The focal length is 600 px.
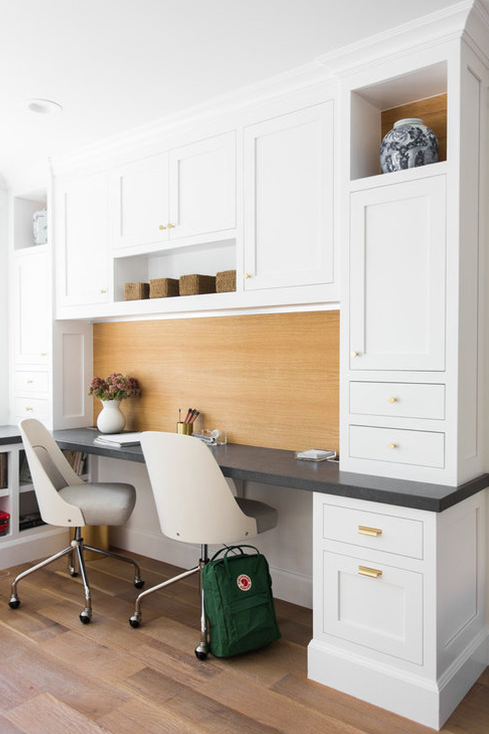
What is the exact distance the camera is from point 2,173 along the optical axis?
407 centimetres

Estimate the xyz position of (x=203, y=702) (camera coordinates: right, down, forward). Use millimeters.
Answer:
(-151, 1228, 2207)

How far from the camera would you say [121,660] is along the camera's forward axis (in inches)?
99.1

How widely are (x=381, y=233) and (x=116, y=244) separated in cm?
169

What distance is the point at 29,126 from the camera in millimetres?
3236

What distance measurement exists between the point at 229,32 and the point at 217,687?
2.51 m

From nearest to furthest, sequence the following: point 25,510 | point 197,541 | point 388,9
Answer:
point 388,9 → point 197,541 → point 25,510

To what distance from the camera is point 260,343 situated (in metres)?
3.18

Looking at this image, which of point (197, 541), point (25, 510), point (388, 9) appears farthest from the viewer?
point (25, 510)

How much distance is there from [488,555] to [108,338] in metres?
2.61

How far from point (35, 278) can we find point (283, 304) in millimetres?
2056

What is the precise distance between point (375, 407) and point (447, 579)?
0.67m

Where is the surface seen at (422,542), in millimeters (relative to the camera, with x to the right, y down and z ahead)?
(617, 608, 2095)

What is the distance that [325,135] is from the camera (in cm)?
260

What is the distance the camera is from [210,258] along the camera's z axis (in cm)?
336

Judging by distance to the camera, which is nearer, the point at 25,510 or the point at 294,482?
the point at 294,482

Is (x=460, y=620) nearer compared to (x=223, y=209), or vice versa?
(x=460, y=620)

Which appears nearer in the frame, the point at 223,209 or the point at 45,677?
the point at 45,677

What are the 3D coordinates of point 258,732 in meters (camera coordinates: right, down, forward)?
(0.05, 1.23, 2.04)

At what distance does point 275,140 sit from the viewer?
2.77 meters

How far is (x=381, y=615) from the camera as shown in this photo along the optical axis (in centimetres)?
220

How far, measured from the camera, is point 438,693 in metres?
2.05

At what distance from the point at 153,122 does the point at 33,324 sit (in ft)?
5.30
